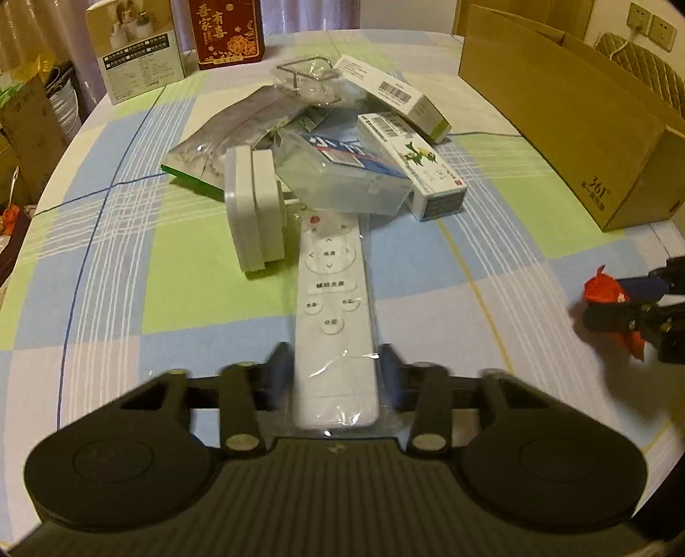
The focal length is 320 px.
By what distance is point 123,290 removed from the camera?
18.9 centimetres

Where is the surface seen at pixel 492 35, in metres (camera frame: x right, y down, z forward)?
(0.199, -0.304, 0.287)

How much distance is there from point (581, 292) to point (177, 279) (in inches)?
11.56

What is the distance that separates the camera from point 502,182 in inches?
10.12

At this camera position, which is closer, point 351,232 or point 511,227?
point 351,232

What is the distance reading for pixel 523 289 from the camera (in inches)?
7.57

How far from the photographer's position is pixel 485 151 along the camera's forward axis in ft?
0.93

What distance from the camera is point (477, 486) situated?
44 mm

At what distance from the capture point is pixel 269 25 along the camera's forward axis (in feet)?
3.58

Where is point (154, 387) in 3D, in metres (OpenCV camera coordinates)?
(-0.052, 0.033, 0.077)

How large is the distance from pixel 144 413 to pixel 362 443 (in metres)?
0.05

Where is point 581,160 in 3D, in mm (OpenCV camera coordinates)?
(241, -111, 231)

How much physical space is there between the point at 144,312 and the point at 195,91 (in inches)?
13.56

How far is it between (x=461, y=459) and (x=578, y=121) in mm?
324

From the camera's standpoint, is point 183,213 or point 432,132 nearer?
point 183,213

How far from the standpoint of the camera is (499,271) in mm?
201

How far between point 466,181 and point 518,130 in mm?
157

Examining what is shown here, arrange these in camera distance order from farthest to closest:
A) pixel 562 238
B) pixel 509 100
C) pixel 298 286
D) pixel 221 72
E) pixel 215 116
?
pixel 221 72 → pixel 509 100 → pixel 215 116 → pixel 562 238 → pixel 298 286

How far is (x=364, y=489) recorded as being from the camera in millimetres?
47

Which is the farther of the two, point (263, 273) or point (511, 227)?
point (511, 227)

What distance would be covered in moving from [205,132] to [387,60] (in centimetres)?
34.3

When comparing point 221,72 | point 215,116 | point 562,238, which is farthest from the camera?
point 221,72

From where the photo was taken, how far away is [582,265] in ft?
0.67
